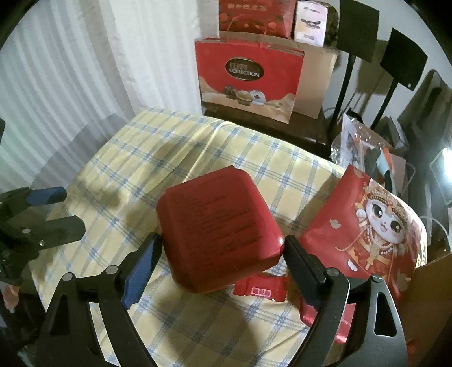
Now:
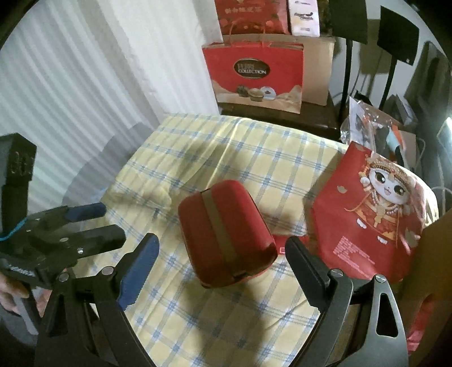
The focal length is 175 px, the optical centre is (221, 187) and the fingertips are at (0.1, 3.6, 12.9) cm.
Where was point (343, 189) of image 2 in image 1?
[336, 224]
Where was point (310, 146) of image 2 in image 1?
[301, 165]
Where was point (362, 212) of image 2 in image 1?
[354, 252]
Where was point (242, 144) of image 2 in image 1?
[220, 152]
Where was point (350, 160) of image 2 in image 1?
[346, 187]
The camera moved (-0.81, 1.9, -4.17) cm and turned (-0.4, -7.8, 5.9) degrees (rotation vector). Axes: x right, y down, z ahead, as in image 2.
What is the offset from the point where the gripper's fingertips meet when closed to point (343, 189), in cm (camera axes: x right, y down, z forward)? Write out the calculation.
In image 1: (336, 224)
Lens distortion: too large to triangulate
Estimated depth: about 16.4 cm
Right of the camera: about 13.9 cm
Down from the camera: about 0.2 cm
From the fingertips = (right, down, depth) - fingertips = (13.9, 0.2, 16.4) - (0.1, 3.6, 12.9) = (13.8, -3.4, 3.5) cm
Would closing now pinch that exact spot? no
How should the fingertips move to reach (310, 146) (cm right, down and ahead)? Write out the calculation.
In image 1: (301, 165)
Lens distortion: too large to triangulate
Estimated depth: about 22.7 cm
Right of the camera: about 13.1 cm
Down from the camera: about -6.0 cm
From the fingertips = (right, down, depth) - fingertips = (13.1, -6.0, 22.7) - (0.1, 3.6, 12.9) = (13.0, -9.6, 9.8) cm
Would closing now pinch that exact spot? no
